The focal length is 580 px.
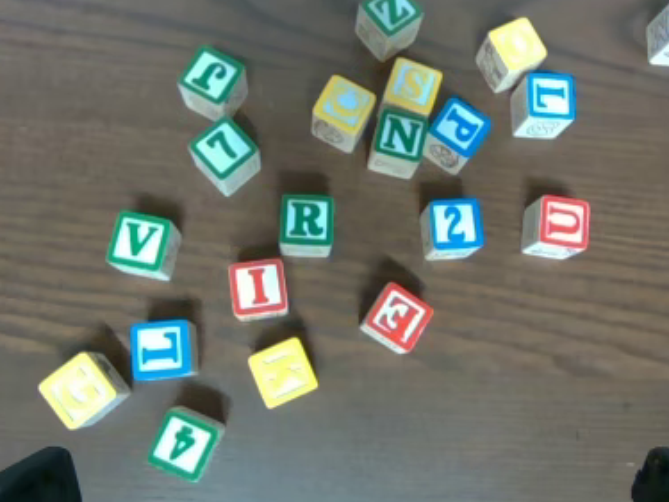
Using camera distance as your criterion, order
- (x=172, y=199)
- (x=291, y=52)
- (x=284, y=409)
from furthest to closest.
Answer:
(x=291, y=52)
(x=172, y=199)
(x=284, y=409)

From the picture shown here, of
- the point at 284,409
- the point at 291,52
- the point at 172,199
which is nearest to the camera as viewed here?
the point at 284,409

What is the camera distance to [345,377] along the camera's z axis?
1.130ft

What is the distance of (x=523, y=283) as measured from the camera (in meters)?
0.364

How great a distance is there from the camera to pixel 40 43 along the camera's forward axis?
378mm

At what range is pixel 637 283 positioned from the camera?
1.211ft

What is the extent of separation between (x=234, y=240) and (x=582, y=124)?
244 mm

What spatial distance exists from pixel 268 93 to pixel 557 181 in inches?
7.77

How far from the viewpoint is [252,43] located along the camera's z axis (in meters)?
0.387

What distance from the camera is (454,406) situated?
0.345m

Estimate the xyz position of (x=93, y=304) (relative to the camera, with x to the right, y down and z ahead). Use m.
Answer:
(-0.142, 0.032, 0.344)

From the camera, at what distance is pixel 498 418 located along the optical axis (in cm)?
34.5

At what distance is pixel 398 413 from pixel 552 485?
0.103 metres

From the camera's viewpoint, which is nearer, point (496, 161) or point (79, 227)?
point (79, 227)

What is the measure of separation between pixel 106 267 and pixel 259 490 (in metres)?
0.159

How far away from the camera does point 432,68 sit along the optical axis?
1.174 ft

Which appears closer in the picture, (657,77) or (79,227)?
(79,227)

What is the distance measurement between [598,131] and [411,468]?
0.254 m

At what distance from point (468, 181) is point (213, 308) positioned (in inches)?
7.09

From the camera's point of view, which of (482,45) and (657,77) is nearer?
(482,45)

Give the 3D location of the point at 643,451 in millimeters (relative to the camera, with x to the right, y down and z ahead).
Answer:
(191, 124, 346)

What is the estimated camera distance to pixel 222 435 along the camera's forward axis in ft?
1.092

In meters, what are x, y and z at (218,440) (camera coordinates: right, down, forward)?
(-0.065, 0.107, 0.325)
